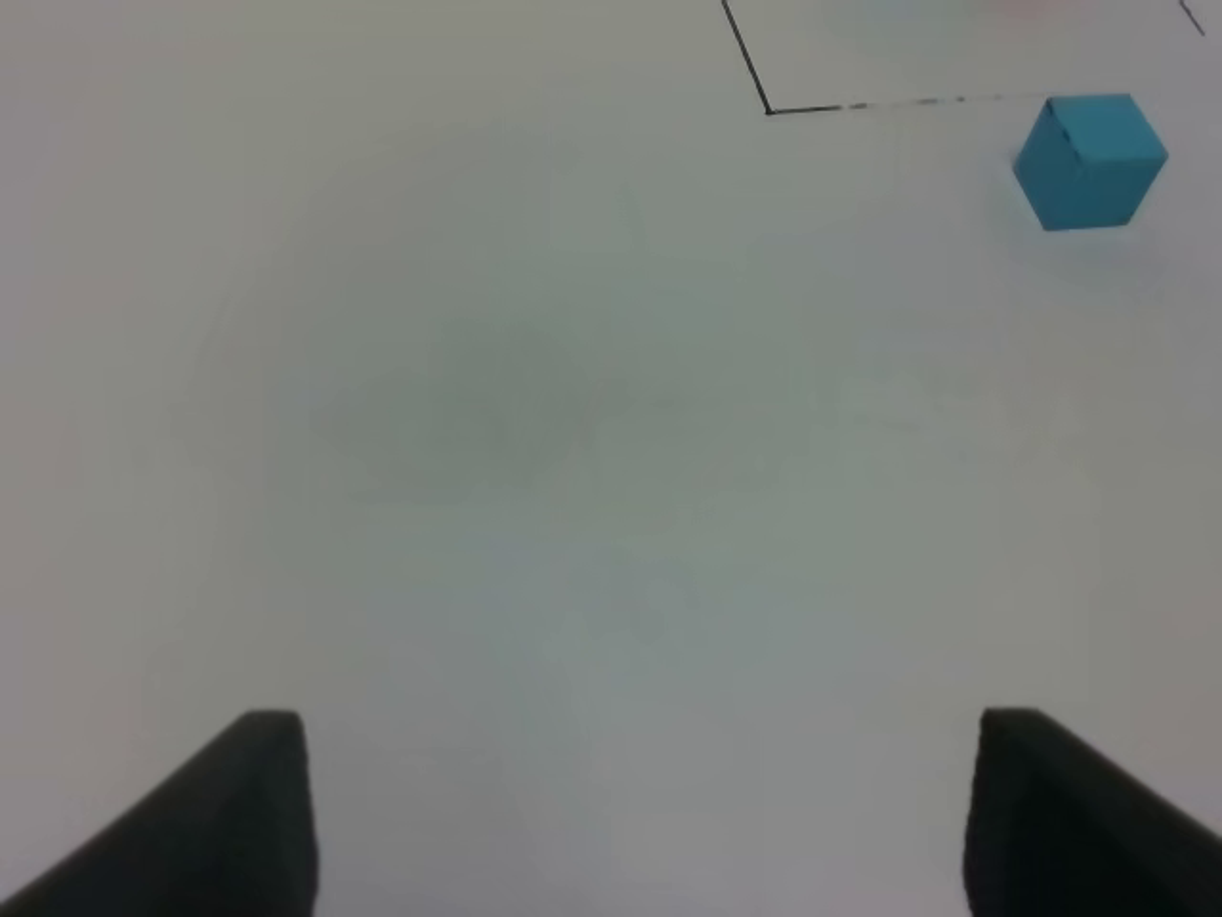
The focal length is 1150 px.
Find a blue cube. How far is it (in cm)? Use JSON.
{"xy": [1093, 157], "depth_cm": 44.1}
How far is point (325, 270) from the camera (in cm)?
43.9
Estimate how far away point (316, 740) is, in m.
0.328
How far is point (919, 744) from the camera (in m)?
0.110
